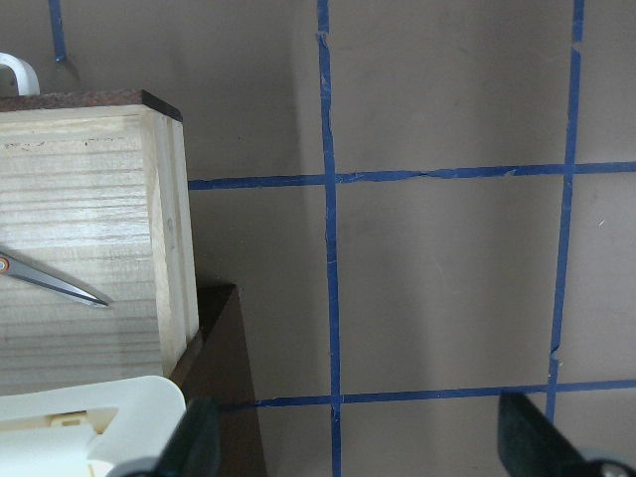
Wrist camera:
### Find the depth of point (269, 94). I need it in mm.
437mm

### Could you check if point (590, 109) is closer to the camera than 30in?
yes

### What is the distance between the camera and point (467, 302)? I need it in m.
0.485m

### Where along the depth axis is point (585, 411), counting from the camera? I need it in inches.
20.3in

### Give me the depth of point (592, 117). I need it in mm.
449mm

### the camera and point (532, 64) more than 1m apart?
no

